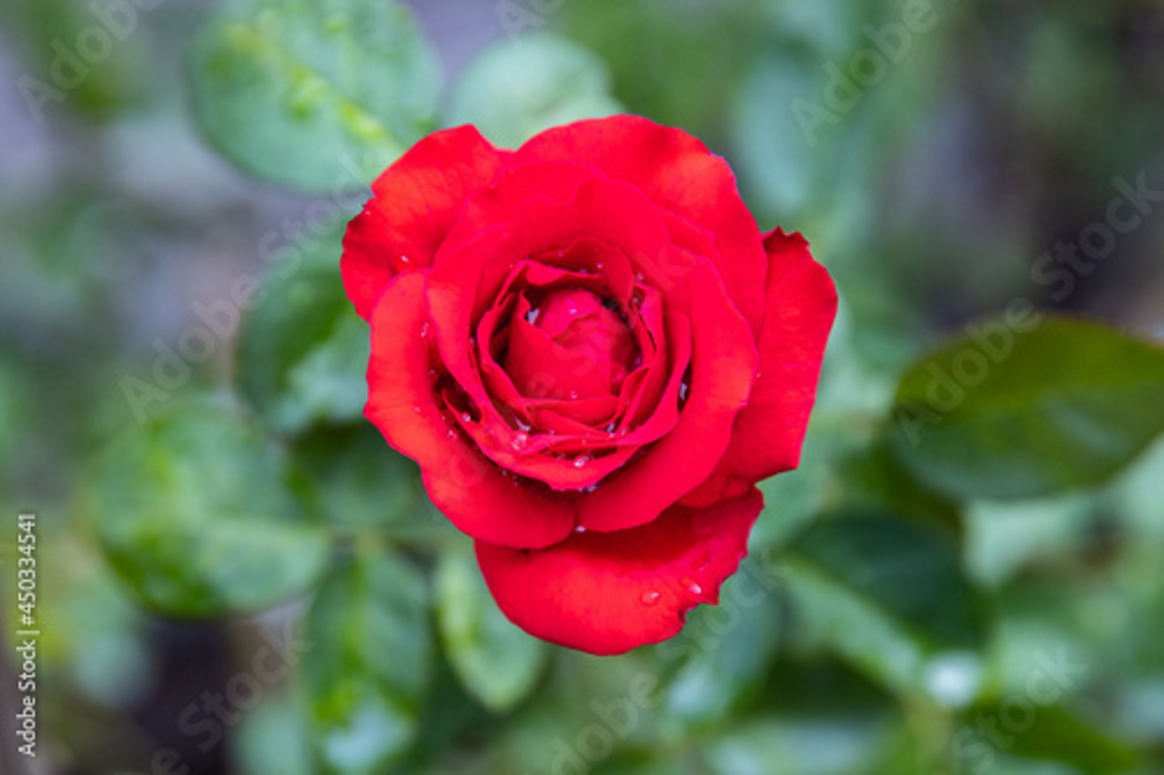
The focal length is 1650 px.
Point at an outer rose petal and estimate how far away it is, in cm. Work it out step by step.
Position in the image: (622, 578)
Endpoints: (501, 608), (746, 543)
Span in the image = √((746 - 501)² + (608 - 543)²) = 253 px
True span ≈ 3.6 cm
Distance from the camera = focal length · true span / span in the image = 1650 · 3.6 / 253 = 23.5 cm
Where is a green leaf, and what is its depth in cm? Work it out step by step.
Position in the image: (201, 515)
Endpoints: (103, 454), (310, 582)
Span in the image = √((310 - 103)² + (582 - 454)²) = 243 px
True span ≈ 4.8 cm
Distance from the camera = focal length · true span / span in the image = 1650 · 4.8 / 243 = 32.6 cm
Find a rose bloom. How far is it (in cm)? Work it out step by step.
Position in the image: (590, 364)
Endpoints: (469, 126), (683, 620)
Span in the image = √((683 - 469)² + (620 - 126)²) = 538 px
True span ≈ 7.8 cm
Distance from the camera = focal length · true span / span in the image = 1650 · 7.8 / 538 = 23.9 cm
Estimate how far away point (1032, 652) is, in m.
0.398
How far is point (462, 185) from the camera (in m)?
0.242
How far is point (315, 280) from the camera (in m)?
0.304
